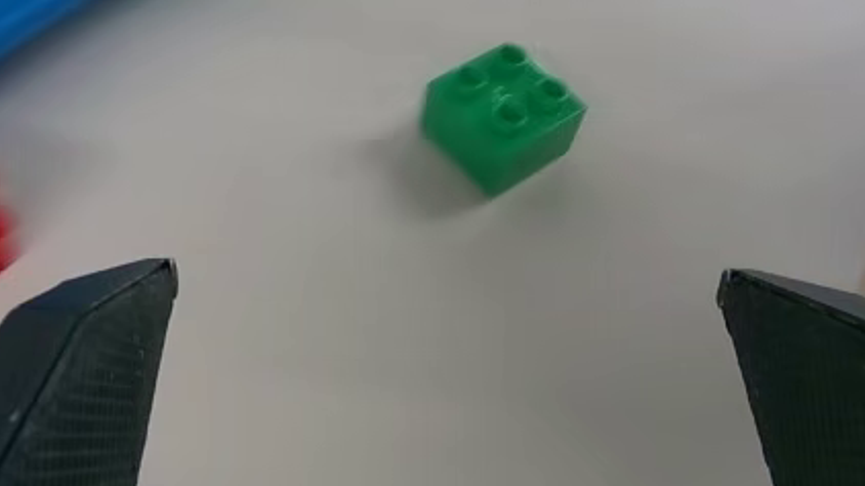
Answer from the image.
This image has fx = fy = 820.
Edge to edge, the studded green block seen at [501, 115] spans 4 cm.
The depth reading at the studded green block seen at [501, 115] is 21 cm.
